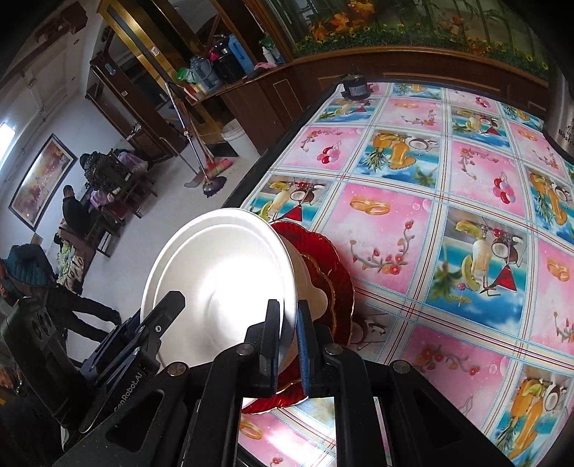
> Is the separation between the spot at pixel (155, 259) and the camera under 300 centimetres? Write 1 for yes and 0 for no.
1
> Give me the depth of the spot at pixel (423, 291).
It's 18.7 centimetres away.
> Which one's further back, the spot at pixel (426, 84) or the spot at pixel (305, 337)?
The spot at pixel (426, 84) is further away.
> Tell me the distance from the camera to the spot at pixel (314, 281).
19.2 centimetres.
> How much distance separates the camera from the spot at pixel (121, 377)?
Approximately 8.4 centimetres.
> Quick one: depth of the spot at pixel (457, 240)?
Approximately 19.0 centimetres.
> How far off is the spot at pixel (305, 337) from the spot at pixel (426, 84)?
roughly 62.6 centimetres
